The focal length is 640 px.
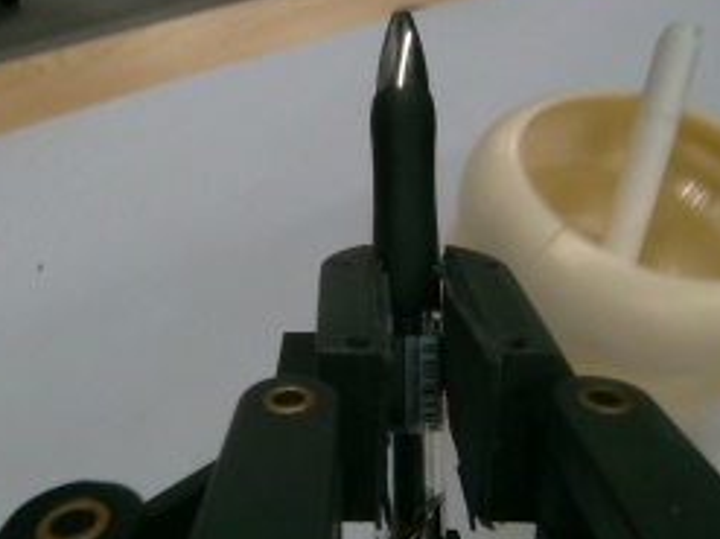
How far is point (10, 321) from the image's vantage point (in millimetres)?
241

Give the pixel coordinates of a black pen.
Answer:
[403, 190]

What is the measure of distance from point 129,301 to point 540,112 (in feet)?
0.560

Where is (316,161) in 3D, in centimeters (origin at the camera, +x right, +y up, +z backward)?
(-2.2, 5.4, -31.9)

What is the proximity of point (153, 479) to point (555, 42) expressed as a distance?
367 millimetres

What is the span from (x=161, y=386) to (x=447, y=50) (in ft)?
0.923

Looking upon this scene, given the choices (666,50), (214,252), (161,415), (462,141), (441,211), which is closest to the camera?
(666,50)

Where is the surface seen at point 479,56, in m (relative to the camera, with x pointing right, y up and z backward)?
(0.075, 0.135, -0.401)

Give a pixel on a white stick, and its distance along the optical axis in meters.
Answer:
(648, 126), 0.194 meters

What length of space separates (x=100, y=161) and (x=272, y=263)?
0.350ft

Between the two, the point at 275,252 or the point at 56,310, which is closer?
the point at 56,310

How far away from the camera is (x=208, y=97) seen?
34.5 cm

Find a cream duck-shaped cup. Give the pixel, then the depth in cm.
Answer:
[645,246], 22.2 cm

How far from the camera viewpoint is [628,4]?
46.8 centimetres

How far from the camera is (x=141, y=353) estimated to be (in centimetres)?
23.9

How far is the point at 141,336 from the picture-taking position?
0.797 ft

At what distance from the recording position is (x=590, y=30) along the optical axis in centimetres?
43.7

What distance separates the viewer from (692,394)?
17.6 centimetres

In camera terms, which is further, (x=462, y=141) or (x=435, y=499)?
(x=462, y=141)

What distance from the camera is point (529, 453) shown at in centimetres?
7.6
